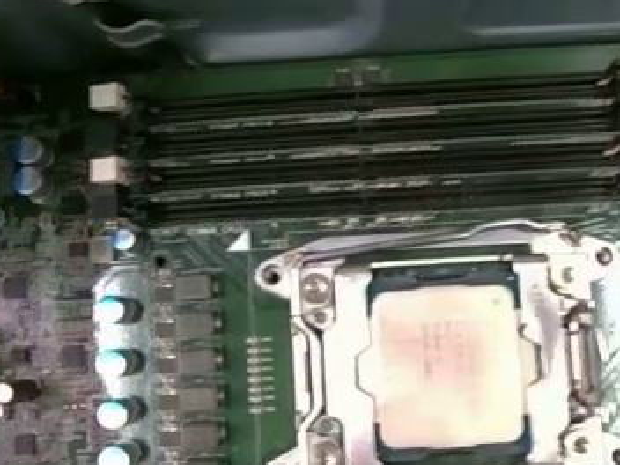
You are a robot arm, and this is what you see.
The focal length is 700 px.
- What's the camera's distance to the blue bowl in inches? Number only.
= not in the image
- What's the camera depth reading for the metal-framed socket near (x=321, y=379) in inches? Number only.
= 7.5
